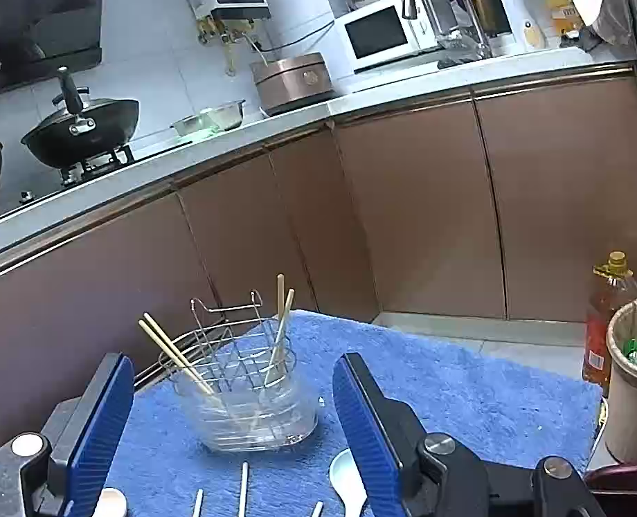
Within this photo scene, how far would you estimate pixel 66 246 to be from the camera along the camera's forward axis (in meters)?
0.637

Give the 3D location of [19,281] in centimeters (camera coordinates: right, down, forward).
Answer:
(-48.2, 4.0, 56.8)

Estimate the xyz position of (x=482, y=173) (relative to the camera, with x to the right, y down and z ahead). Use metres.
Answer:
(0.438, -0.216, 1.044)

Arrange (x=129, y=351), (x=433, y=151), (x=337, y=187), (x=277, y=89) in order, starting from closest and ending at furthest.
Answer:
(x=129, y=351) → (x=433, y=151) → (x=337, y=187) → (x=277, y=89)

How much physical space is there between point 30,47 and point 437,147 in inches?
46.99

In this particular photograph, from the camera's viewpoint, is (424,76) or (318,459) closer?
(318,459)

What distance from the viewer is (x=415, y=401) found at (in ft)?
1.535

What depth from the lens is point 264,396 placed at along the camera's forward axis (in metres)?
0.415

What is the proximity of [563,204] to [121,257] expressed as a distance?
3.354 ft

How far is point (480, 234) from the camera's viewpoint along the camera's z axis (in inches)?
44.31

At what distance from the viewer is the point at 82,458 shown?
0.230 feet

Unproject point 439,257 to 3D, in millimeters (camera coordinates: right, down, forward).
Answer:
(362, -1, 1237)

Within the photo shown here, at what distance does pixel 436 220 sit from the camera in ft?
3.909

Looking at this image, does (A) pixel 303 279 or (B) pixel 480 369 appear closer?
(B) pixel 480 369

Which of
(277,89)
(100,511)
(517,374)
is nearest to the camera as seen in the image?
(100,511)

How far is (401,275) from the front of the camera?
53.13 inches

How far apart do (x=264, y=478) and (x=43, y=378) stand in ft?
1.489

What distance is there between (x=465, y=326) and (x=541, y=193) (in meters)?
0.494

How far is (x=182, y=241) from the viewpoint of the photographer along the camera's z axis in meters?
0.834

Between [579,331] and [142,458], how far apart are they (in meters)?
1.124

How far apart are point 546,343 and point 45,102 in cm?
168.3

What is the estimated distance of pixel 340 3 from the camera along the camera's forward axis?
161.7 centimetres

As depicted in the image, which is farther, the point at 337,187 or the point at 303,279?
the point at 337,187
